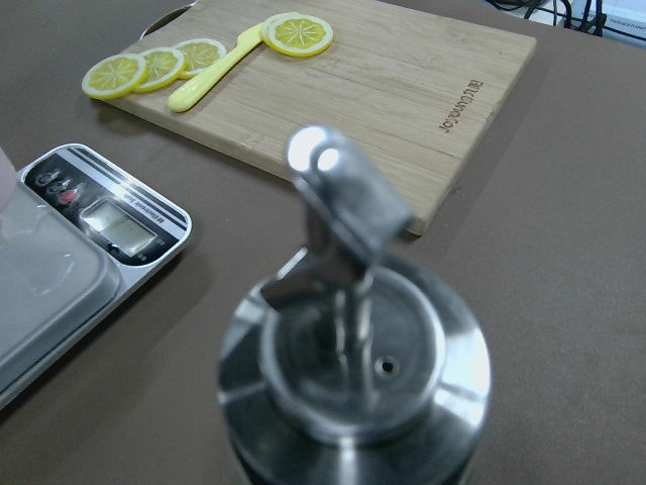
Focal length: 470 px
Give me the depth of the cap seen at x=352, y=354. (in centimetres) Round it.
16 cm
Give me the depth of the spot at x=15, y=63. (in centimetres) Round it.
46 cm
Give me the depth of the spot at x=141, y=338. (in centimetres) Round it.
27 cm
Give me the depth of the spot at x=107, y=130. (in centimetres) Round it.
39 cm
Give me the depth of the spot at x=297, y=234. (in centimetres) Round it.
31 cm
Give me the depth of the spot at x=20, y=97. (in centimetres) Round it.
43 cm
